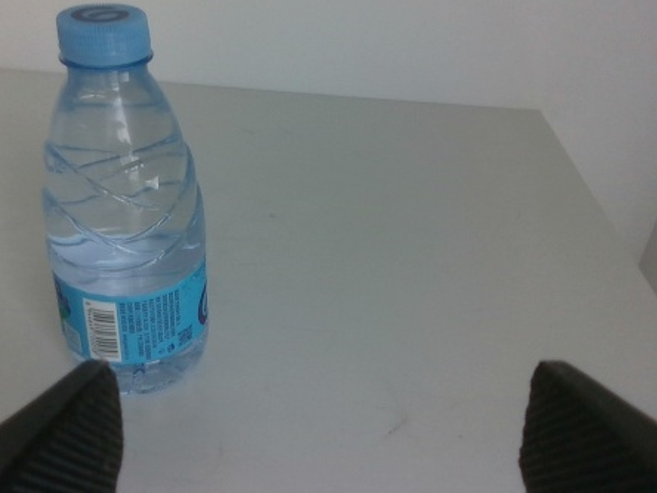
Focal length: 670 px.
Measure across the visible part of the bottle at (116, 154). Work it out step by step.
Physical span ≈ 16.2 cm
Endpoints: (100, 5), (144, 392)
Span in the image = √((144 − 100)² + (392 − 5)²) = 389 px
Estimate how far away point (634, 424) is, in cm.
9.1
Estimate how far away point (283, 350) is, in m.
0.327
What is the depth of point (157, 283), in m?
0.273
